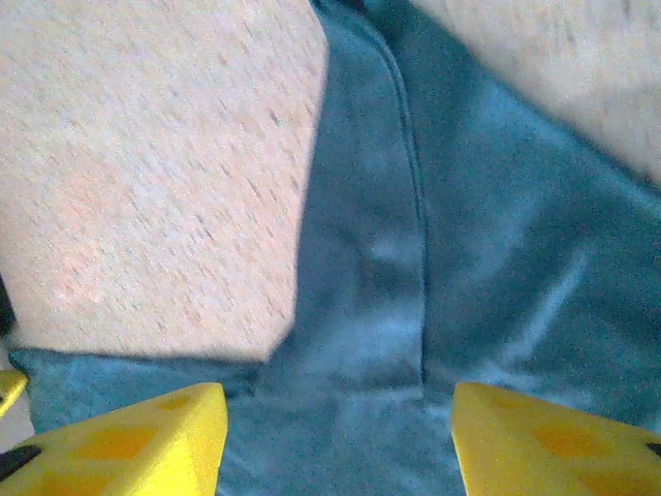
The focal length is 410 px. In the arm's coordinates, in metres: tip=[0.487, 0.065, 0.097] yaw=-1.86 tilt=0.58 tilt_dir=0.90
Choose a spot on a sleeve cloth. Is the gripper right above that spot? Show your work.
Sleeve cloth: at (362, 290)
Where the gripper would land: (444, 292)
Error right in the image ≈ -0.038 m
Error up in the image ≈ -0.006 m
Image right, in the arm's axes = (cos(yaw), sin(yaw)) = (cos(-1.86), sin(-1.86)) = (-0.285, -0.958)
Image up, in the arm's axes = (-sin(yaw), cos(yaw)) = (0.958, -0.285)
Move = error right × image right + error up × image up = -0.038 × (-0.285, -0.958) + (-0.006) × (0.958, -0.285) = (0.005, 0.038) m
Target = tip + move = (0.487, 0.065) + (0.005, 0.038) = (0.492, 0.103) m
Length of the move = √(0.005² + 0.038²) = 0.038 m
Lined up (within 0.02 m)? 0.038 ≥ 0.02, so no
